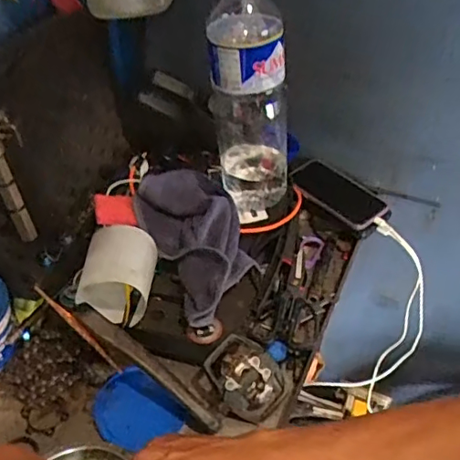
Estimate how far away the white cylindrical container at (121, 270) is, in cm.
66.2
